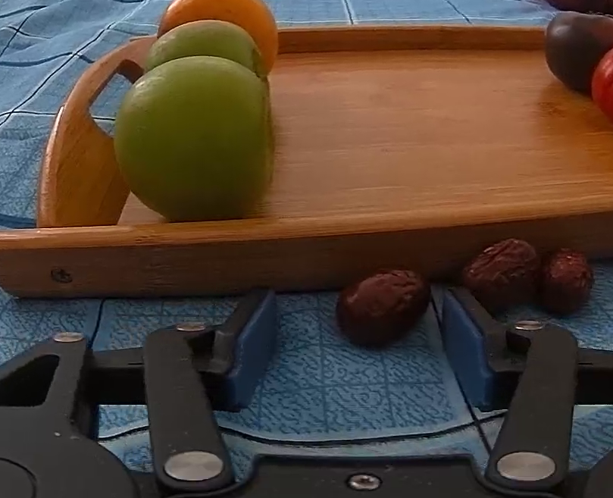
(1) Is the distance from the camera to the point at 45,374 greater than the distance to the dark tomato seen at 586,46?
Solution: No.
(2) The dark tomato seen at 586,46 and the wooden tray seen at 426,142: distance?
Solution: 12.6 cm.
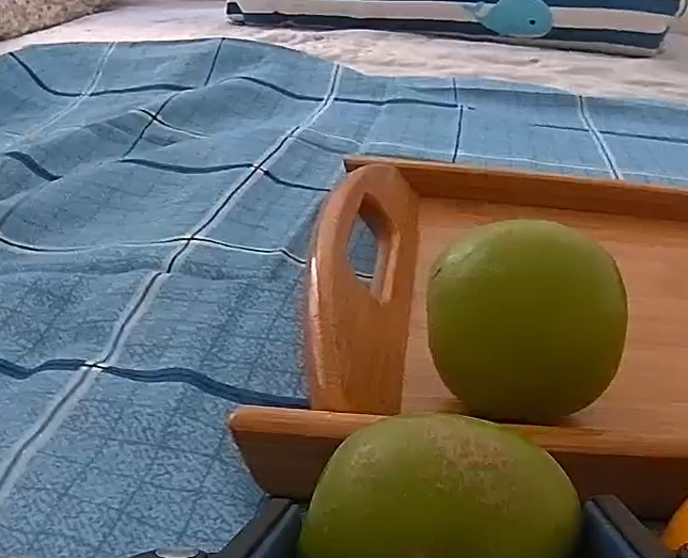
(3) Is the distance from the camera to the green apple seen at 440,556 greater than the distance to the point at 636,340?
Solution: No.
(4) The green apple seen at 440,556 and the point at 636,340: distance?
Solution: 19.1 cm.
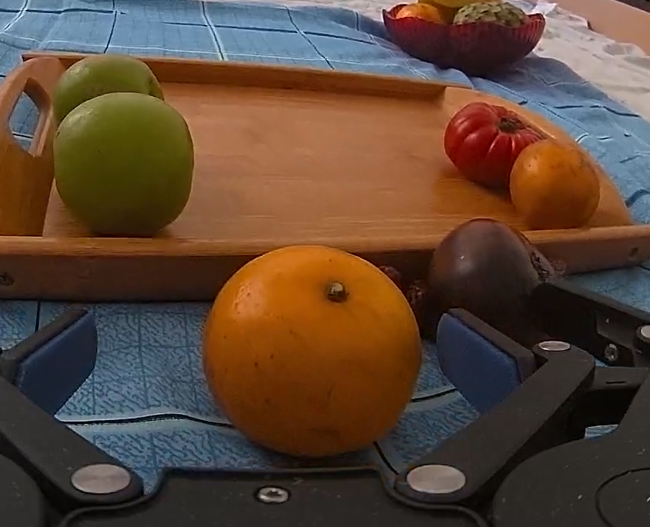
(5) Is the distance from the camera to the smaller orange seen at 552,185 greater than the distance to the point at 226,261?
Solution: Yes.
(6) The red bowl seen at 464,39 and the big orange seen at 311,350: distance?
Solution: 58.5 cm.
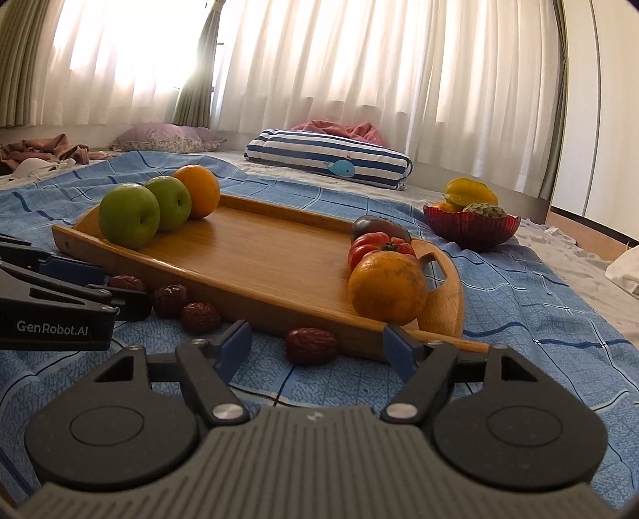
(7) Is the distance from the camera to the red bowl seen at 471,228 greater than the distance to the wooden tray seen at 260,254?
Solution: Yes.
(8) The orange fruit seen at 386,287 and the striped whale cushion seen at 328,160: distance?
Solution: 107.1 cm.
